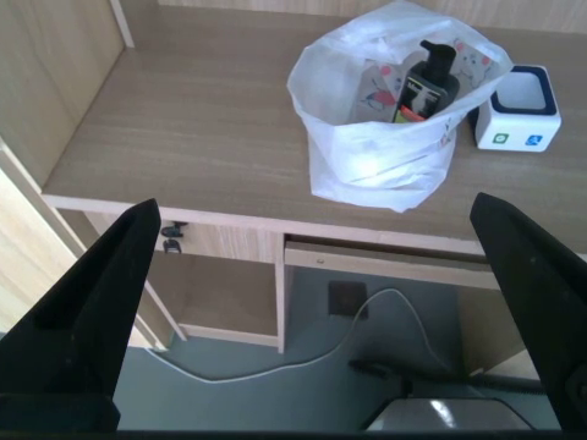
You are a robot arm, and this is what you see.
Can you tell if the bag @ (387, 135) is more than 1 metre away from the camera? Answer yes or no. No
